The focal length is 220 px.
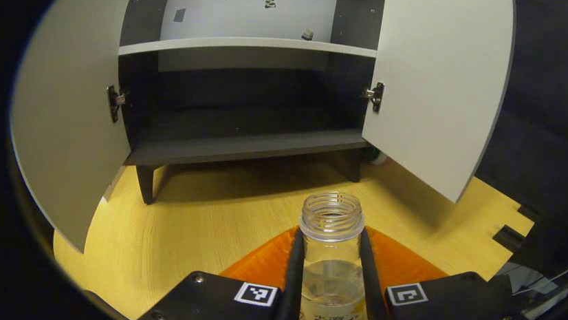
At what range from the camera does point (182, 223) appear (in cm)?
36.1

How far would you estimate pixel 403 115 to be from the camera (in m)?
0.293

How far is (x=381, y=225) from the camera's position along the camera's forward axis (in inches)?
13.92

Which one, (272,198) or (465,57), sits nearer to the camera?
(465,57)

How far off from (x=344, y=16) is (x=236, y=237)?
2.003 feet

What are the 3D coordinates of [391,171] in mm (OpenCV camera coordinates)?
(266, 38, 502)

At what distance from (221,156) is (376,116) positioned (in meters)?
0.276

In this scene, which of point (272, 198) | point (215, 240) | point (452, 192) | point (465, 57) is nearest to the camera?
point (465, 57)

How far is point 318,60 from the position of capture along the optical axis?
0.541 m

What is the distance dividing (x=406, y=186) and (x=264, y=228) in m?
0.328

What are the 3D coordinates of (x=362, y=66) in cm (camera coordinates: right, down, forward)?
(15.1, -21.4, 38.4)

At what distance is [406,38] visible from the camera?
9.73 inches

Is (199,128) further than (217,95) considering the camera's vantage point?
No

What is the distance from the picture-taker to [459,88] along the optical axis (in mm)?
188

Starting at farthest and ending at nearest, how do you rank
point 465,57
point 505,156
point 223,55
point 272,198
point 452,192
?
point 505,156 → point 223,55 → point 272,198 → point 452,192 → point 465,57

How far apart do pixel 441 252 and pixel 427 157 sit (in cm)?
20.1

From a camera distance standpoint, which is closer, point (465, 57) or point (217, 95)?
point (465, 57)

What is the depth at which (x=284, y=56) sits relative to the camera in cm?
52.2

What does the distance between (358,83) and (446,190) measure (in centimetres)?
30.1

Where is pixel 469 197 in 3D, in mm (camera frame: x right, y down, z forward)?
(430, 121, 381)

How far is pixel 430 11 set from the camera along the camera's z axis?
0.611 feet

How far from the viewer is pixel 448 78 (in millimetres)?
199

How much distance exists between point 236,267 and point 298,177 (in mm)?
395
